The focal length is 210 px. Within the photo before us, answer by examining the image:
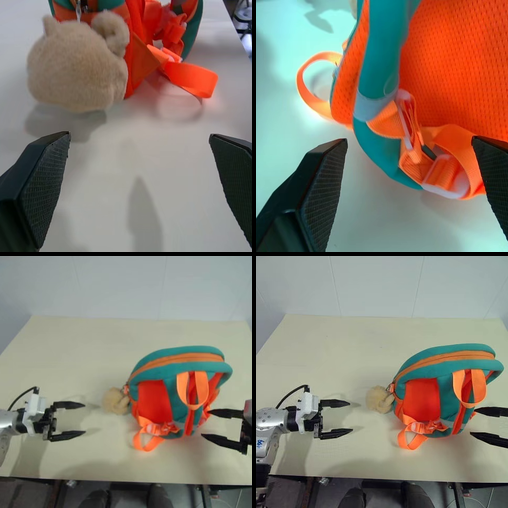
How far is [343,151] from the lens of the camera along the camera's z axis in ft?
0.313

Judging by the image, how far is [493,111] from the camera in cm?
13.0

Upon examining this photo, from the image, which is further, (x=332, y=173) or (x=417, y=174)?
(x=417, y=174)

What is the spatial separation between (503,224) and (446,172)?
44 mm

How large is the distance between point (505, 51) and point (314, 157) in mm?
119

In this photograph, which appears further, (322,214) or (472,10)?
(472,10)

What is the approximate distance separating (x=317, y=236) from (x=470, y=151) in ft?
0.289

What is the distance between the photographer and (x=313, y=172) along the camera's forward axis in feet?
0.224

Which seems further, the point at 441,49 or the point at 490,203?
the point at 441,49

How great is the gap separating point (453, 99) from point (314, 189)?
0.118m

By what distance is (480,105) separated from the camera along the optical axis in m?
0.135

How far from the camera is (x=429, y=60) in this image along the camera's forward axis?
0.493ft

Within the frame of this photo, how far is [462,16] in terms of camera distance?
0.129m

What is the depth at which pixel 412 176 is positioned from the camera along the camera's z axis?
12.1 cm

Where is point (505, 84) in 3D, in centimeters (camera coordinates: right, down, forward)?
(7.5, -2.5, 12.1)

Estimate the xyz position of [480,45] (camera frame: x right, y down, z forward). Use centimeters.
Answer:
(6.2, -5.1, 12.6)

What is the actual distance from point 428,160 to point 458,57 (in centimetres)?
7.5

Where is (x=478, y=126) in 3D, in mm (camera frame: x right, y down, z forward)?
(67, 1, 139)

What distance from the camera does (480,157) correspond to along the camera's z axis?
0.304ft

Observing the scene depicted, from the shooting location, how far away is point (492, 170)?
0.081m

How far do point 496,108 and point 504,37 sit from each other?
0.042 meters
